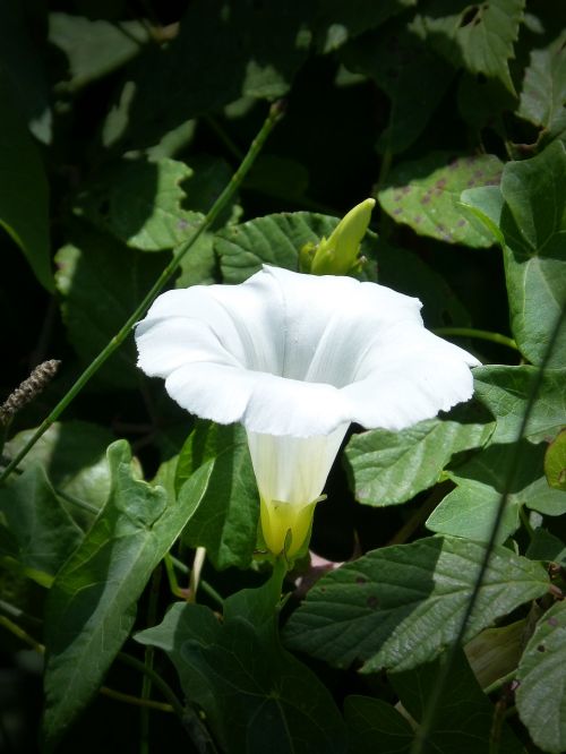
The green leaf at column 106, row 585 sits 28.9 cm from the camera.
